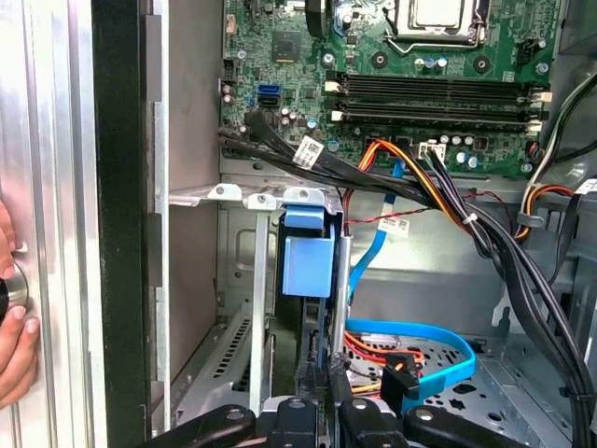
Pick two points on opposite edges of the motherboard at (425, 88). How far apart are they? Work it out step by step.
Physical span: about 23.8 cm
Edge pixels: (221, 88), (548, 88)
Span in the image = 548 - 221 = 327 px
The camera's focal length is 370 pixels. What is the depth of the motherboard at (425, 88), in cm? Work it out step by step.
Distance from the camera = focal length * physical span / span in the image = 370 * 23.8 / 327 = 26.9 cm
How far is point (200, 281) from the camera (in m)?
0.28
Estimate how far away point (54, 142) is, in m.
0.33
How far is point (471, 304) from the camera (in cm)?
32.1
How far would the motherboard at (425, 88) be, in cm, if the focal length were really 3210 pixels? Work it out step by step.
Distance from the camera = focal length * physical span / span in the image = 3210 * 23.8 / 327 = 233.6 cm
